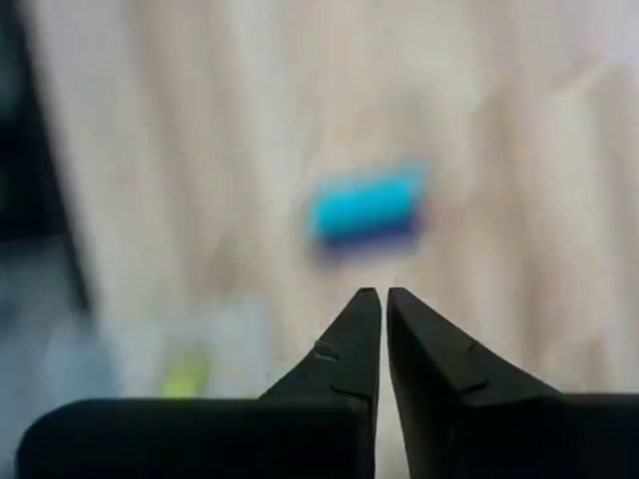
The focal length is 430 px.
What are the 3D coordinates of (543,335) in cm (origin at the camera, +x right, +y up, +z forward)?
(16.6, -7.1, 30.8)

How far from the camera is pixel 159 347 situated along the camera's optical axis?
33.8 cm

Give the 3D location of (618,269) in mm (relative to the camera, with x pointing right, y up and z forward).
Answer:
(218, -22, 299)

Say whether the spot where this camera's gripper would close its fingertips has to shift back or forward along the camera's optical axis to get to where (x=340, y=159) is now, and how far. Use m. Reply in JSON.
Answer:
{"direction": "forward", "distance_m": 0.206}

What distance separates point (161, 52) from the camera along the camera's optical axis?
32.1 cm

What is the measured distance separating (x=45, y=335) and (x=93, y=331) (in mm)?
39

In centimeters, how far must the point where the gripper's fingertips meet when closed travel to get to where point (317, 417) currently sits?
7.6

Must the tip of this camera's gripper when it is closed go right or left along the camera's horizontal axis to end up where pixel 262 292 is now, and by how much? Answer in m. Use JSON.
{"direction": "left", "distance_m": 0.060}

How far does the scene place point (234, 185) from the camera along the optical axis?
32.3 centimetres

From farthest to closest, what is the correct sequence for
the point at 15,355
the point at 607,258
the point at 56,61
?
the point at 15,355, the point at 56,61, the point at 607,258

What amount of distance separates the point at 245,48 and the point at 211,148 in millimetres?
76

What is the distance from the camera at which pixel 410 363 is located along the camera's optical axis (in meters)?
0.083

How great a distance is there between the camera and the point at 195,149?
1.064ft

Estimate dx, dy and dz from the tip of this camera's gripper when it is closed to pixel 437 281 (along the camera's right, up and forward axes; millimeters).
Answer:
(69, -13, 205)

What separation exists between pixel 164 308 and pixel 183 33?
0.203 metres

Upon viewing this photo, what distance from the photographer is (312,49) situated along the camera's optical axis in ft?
1.017

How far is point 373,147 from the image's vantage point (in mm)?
311

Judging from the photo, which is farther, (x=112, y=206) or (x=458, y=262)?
(x=112, y=206)

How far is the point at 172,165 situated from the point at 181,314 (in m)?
0.112

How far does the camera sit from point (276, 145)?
0.318m

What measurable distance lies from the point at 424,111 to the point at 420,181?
0.165 ft

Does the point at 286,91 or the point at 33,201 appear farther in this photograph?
the point at 33,201

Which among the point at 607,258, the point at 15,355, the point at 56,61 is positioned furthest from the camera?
the point at 15,355

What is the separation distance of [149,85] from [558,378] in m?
0.371

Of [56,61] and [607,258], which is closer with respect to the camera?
[607,258]

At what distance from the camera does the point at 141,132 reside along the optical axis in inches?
12.89

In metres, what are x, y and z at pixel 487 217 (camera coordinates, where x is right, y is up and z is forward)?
(0.122, 0.016, 0.306)
